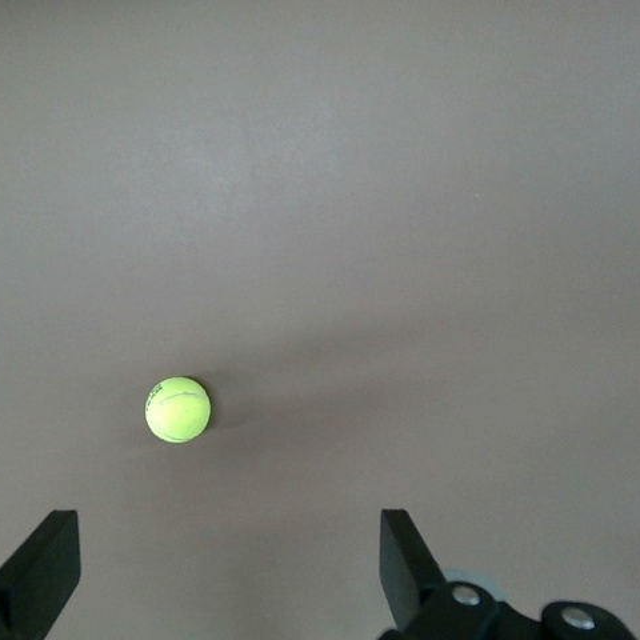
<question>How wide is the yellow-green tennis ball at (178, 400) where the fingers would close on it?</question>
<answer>0.06 m</answer>
